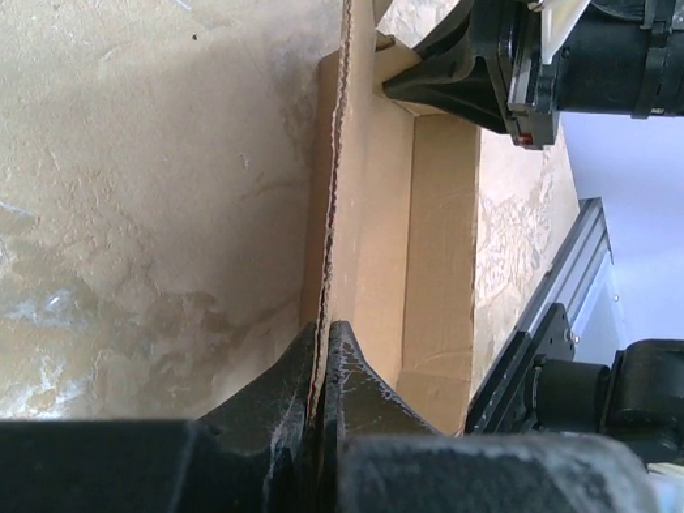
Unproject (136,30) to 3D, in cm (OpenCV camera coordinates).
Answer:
(-8.4, -9.2, 20.6)

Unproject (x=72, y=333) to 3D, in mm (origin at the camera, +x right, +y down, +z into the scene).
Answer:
(-99, 28, 188)

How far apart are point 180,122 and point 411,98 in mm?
136

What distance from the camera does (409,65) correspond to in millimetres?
273

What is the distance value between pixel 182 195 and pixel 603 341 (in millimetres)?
602

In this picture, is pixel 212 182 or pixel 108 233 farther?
pixel 212 182

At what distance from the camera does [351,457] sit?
3.2 centimetres

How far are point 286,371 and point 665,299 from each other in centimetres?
71.5

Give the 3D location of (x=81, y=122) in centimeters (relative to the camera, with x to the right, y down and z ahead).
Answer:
(-9.8, -5.0, 19.1)

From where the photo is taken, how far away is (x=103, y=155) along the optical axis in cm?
19.7

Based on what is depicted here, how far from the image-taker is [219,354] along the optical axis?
23.4 cm

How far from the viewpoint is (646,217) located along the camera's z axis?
0.622 m

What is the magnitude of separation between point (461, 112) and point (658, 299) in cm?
54.7

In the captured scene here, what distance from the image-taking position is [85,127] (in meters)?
0.192

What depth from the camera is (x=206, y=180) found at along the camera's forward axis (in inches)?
9.07

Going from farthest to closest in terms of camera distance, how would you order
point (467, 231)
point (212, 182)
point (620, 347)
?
point (620, 347) > point (467, 231) > point (212, 182)

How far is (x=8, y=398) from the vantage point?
17.2 cm

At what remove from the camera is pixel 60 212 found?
185 mm

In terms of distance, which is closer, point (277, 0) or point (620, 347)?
point (277, 0)

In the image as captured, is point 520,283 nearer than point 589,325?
Yes

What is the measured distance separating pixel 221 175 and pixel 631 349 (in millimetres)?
357

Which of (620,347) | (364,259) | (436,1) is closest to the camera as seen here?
(364,259)

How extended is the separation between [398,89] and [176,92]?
0.126m
